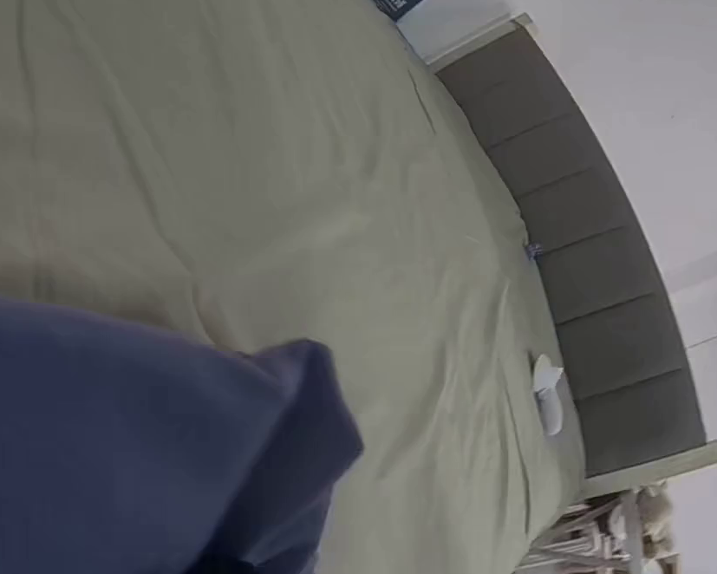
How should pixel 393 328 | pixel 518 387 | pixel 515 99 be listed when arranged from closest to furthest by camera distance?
pixel 393 328 → pixel 518 387 → pixel 515 99

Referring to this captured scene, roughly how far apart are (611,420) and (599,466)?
9.7 cm

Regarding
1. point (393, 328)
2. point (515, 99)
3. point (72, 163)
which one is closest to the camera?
point (72, 163)

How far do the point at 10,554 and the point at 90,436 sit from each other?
0.028 meters

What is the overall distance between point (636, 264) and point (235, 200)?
1.060 metres

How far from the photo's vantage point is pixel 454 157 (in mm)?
809

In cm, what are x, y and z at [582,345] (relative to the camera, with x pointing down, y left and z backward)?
(11.1, -49.8, -103.0)

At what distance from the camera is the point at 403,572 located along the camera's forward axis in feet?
0.705

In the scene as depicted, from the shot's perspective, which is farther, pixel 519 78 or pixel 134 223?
pixel 519 78

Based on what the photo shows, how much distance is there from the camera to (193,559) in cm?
8.9

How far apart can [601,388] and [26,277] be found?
109.2 cm

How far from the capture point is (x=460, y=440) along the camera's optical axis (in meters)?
0.348

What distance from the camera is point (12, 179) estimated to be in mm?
105

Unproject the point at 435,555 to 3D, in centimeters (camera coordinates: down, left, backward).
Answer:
(14.8, -5.1, -25.3)

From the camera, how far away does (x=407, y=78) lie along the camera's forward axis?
77.9 cm

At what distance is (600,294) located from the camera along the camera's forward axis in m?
1.033

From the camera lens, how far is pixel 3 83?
112 millimetres

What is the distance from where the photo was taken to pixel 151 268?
13.9 cm

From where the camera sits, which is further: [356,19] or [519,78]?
[519,78]

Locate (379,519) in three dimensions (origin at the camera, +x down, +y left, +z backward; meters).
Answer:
(0.104, -0.013, -0.209)

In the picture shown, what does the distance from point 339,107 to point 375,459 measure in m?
0.267

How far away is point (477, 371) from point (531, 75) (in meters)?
1.047

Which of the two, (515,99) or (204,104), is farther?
(515,99)
